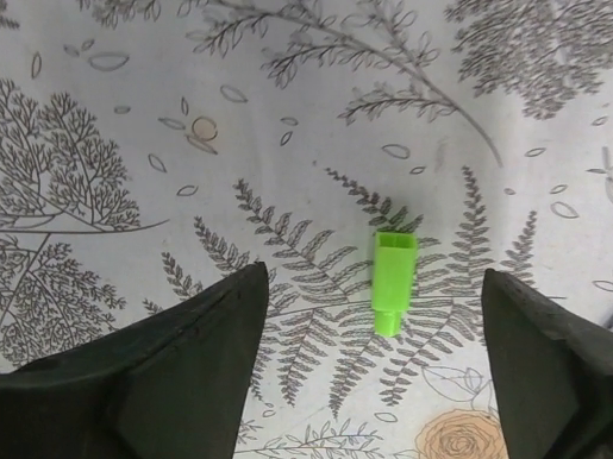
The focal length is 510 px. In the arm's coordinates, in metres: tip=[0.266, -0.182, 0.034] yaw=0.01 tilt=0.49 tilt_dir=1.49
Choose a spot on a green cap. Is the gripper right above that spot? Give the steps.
Green cap: pixel (394, 244)
Going straight down, the gripper lands at: (367, 255)
Offset right in the image ≈ 0.008 m
Offset up in the image ≈ 0.003 m
Image right, in the arm's axes = (cos(yaw), sin(yaw)) = (cos(0.01), sin(0.01)) = (1.000, 0.010)
Image up, in the arm's axes = (-sin(yaw), cos(yaw)) = (-0.010, 1.000)
Move = offset right × image right + offset up × image up = 0.008 × (1.000, 0.010) + 0.003 × (-0.010, 1.000) = (0.008, 0.003) m
Target = tip + move = (0.266, -0.182) + (0.008, 0.003) = (0.274, -0.179) m
Length of the move = √(0.008² + 0.003²) = 0.009 m
Lined up (within 0.02 m)? 0.009 < 0.02, so yes
